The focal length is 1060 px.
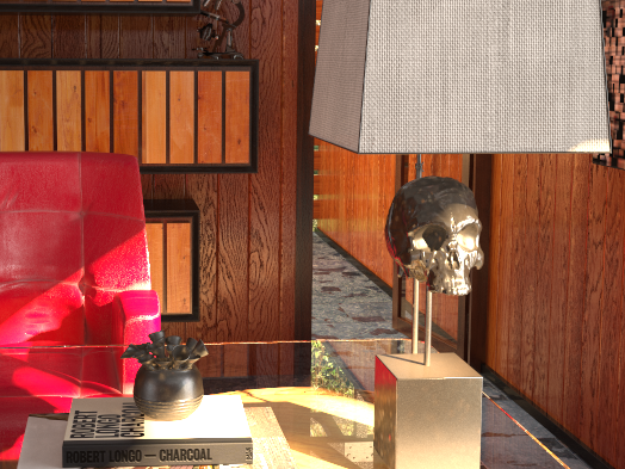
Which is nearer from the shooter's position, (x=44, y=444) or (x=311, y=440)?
(x=44, y=444)

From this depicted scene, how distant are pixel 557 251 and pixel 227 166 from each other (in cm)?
112

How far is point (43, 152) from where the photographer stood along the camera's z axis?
2.78m

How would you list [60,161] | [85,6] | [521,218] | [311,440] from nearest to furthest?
1. [311,440]
2. [60,161]
3. [85,6]
4. [521,218]

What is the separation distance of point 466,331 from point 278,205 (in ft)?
3.02

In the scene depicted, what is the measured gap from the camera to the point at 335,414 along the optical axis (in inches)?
68.3

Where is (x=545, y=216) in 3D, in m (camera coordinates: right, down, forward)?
(0.77, -0.06, 3.60)

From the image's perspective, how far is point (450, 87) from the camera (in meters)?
1.28

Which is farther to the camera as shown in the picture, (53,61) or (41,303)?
(53,61)

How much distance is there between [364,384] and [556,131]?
733mm

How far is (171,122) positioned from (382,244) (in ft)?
7.79

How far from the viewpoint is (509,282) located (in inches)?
155

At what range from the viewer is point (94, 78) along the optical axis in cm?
344

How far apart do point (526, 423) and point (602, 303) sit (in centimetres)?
63

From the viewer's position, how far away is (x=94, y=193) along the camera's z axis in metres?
2.73

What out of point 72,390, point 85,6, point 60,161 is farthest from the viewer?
point 85,6

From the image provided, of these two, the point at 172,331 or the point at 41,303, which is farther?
the point at 172,331

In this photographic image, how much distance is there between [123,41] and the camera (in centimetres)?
374

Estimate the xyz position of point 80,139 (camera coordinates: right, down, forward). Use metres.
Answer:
(-0.77, -0.32, 3.46)

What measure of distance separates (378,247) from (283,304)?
1820 mm

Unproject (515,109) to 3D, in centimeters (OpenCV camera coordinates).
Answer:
(24, -15, 130)

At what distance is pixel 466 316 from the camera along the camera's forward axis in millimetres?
4235

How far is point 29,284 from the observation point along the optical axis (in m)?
2.74
